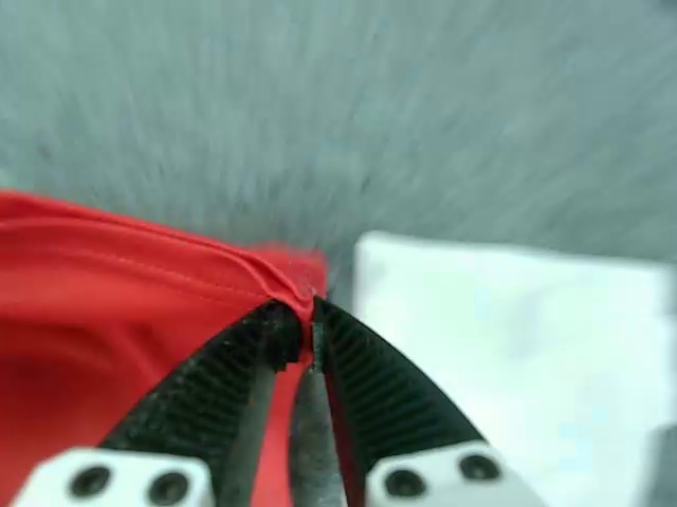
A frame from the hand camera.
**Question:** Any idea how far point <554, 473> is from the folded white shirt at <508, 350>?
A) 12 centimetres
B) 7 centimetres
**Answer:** B)

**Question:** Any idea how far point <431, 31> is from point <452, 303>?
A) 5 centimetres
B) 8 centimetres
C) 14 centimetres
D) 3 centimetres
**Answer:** C)

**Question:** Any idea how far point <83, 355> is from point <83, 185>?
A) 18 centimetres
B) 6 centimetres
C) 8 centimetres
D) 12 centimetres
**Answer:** C)

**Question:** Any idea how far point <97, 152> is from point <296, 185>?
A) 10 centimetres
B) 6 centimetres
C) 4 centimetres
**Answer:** A)

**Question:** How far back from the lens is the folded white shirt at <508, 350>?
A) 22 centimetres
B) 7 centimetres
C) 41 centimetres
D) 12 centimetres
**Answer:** A)

